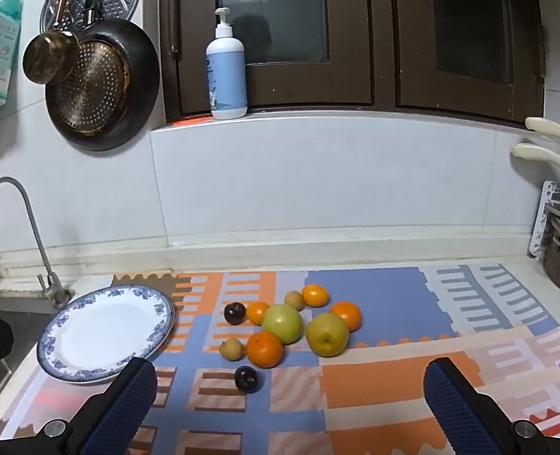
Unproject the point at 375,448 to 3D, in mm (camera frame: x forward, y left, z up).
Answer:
(228, -84, -193)

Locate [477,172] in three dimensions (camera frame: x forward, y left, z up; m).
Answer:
(0.495, -0.347, 0.107)

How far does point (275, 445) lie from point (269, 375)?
9.1cm

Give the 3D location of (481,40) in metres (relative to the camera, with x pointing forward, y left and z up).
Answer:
(0.463, -0.381, 0.377)

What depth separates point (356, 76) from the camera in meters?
0.510

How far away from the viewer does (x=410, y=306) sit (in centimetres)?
42.3

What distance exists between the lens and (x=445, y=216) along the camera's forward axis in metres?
0.531

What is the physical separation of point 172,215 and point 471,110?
1.923 feet

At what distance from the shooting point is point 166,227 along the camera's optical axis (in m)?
0.550

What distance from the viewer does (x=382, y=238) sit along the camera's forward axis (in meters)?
0.534

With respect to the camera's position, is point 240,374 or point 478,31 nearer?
point 240,374

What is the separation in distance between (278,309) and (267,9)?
0.494 m

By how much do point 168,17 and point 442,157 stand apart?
0.529m

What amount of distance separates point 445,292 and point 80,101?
0.648m

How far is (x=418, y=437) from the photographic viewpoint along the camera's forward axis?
0.232 m

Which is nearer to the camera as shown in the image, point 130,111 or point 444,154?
point 130,111

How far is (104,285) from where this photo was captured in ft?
1.720

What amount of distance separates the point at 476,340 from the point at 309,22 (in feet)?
1.830

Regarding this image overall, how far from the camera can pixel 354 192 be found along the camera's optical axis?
520 mm

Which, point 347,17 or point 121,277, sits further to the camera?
point 121,277

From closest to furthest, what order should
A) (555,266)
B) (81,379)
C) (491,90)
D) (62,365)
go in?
1. (81,379)
2. (62,365)
3. (555,266)
4. (491,90)

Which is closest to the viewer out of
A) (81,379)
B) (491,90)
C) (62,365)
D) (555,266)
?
(81,379)

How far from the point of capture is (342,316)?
373 millimetres
